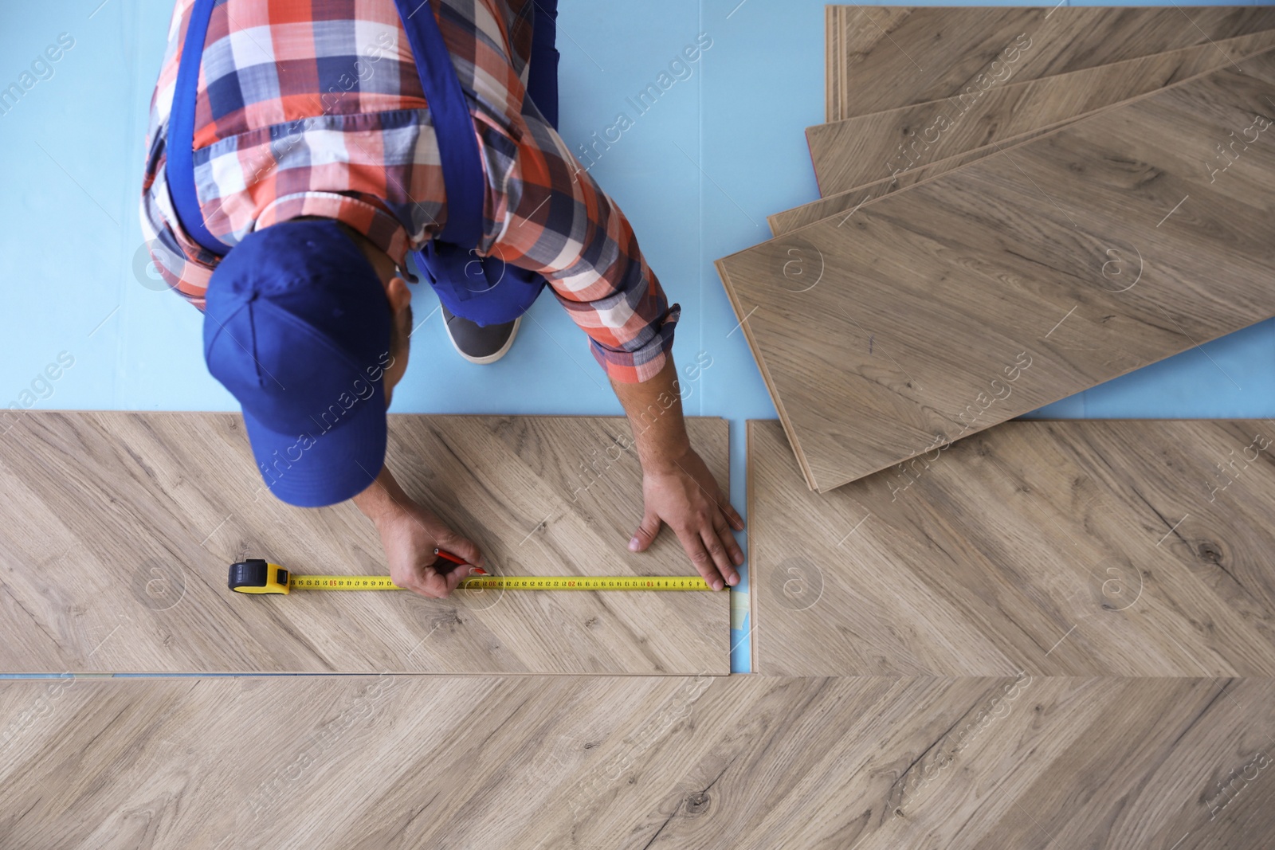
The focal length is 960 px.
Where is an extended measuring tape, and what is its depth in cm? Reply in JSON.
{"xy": [292, 581], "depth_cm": 137.0}
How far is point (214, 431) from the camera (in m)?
1.409
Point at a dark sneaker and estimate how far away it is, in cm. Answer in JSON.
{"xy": [480, 338], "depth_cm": 141.7}
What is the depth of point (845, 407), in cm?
138.1
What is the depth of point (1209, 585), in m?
1.381
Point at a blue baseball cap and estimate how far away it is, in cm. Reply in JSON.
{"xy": [304, 357], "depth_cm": 80.3}
